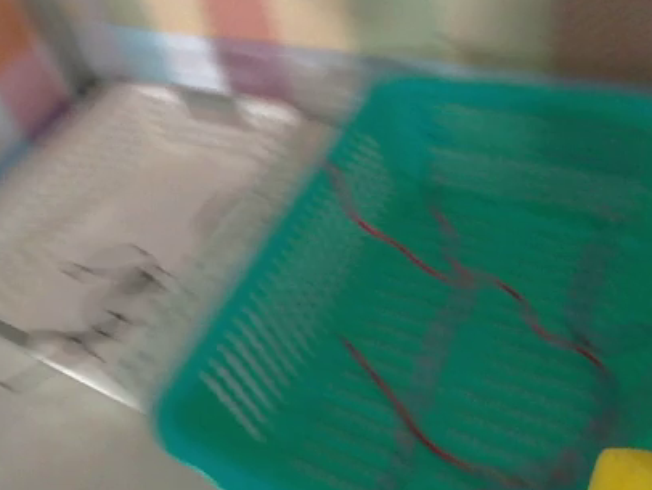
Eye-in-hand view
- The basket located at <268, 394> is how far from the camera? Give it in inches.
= 17.2
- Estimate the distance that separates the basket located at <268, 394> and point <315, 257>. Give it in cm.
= 10.4
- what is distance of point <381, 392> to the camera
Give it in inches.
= 17.7
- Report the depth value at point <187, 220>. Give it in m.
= 0.604
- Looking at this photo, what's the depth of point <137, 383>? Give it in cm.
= 45.7
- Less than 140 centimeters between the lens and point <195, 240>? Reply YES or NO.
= YES
